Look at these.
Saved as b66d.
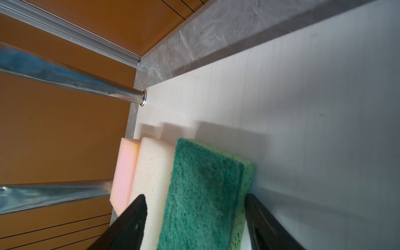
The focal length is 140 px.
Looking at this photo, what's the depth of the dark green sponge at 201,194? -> 10.7 centimeters.
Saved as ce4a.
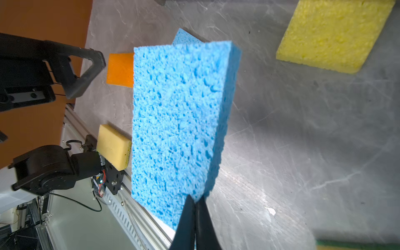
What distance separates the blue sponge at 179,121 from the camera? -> 8.6 centimeters.
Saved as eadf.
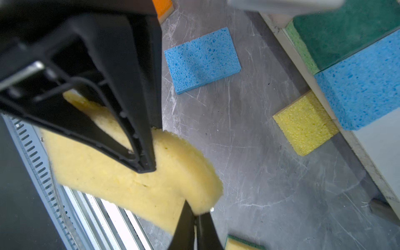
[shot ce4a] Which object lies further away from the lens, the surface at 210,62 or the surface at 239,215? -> The surface at 239,215.
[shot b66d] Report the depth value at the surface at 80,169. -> 51.5 centimeters.
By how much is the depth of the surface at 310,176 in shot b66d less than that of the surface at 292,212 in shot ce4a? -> 9.7 centimeters.
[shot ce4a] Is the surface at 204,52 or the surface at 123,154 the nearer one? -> The surface at 204,52.
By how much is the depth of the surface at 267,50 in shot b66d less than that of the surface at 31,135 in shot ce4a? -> 40.1 centimeters.
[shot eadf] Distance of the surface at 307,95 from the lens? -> 23.2 centimeters.
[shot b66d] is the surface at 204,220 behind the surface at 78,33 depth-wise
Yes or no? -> No.
